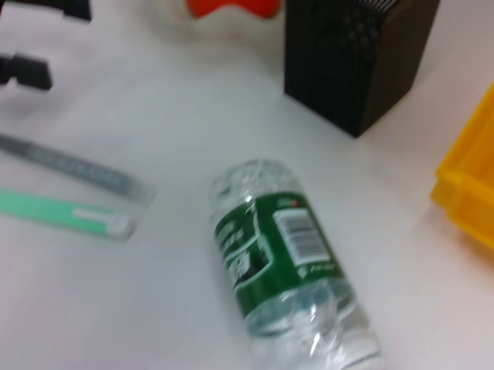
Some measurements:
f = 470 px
The true width of the green label at (266,247) is 0.05 m.
